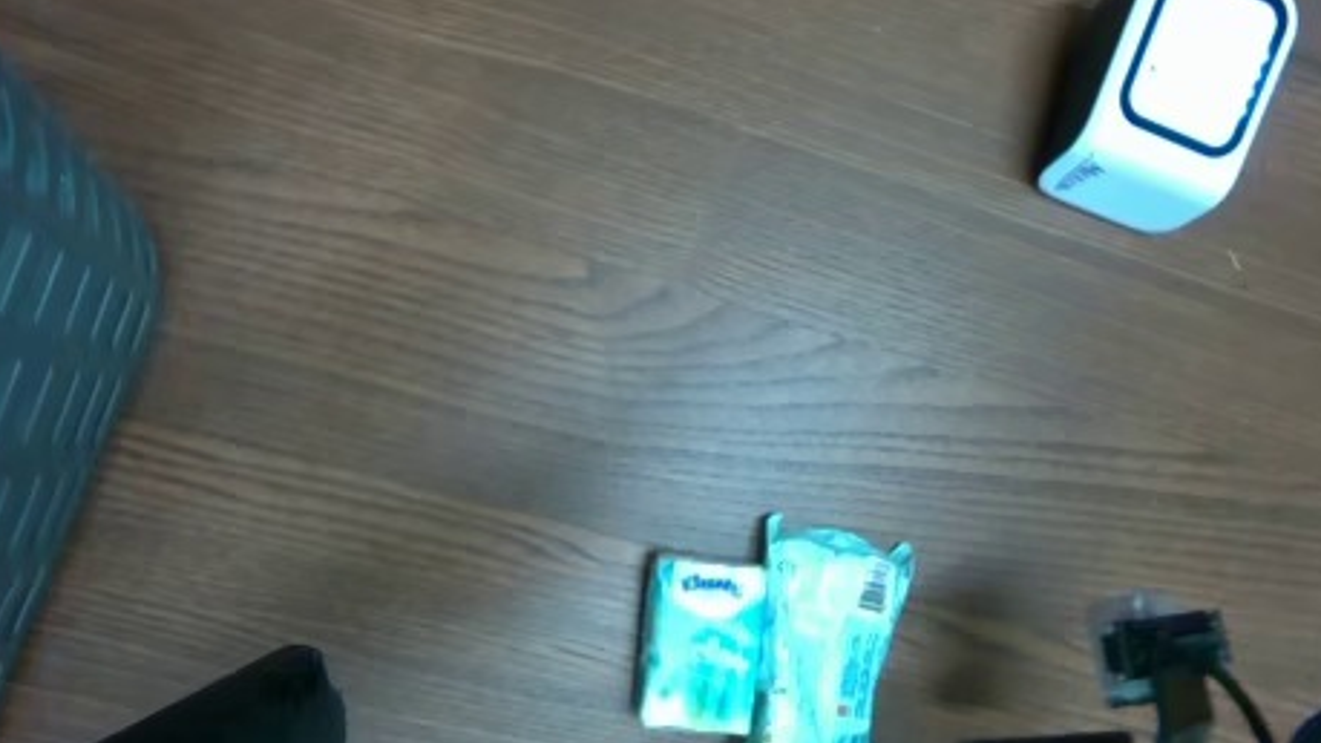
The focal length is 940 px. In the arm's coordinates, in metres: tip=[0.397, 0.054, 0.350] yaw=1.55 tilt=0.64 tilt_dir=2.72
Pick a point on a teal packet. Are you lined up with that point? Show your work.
Teal packet: at (836, 580)
Going straight down, the gripper lands at: (572, 530)
Gap right in the image ≈ 0.121 m
Gap up in the image ≈ -0.021 m
Image right, in the arm's axes = (cos(yaw), sin(yaw)) = (cos(1.55), sin(1.55)) = (0.021, 1.000)
Image up, in the arm's axes = (-sin(yaw), cos(yaw)) = (-1.000, 0.021)
Move = gap right × image right + gap up × image up = 0.121 × (0.021, 1.000) + (-0.021) × (-1.000, 0.021) = (0.024, 0.121) m
Goal = tip + move = (0.397, 0.054) + (0.024, 0.121) = (0.421, 0.175) m
Distance to move = √(0.024² + 0.121²) = 0.123 m
Lined up (within 0.02 m)? 0.123 ≥ 0.02, so no
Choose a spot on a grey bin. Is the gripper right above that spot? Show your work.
Grey bin: at (12, 251)
Going straight down, the gripper lands at: (572, 530)
Gap right in the image ≈ -0.165 m
Gap up in the image ≈ 0.084 m
Image right, in the arm's axes = (cos(yaw), sin(yaw)) = (cos(1.55), sin(1.55)) = (0.021, 1.000)
Image up, in the arm's axes = (-sin(yaw), cos(yaw)) = (-1.000, 0.021)
Move = gap right × image right + gap up × image up = -0.165 × (0.021, 1.000) + 0.084 × (-1.000, 0.021) = (-0.087, -0.163) m
Goal = tip + move = (0.397, 0.054) + (-0.087, -0.163) = (0.310, -0.109) m
Distance to move = √((-0.087)² + (-0.163)²) = 0.185 m
Lined up (within 0.02 m)? 0.185 ≥ 0.02, so no
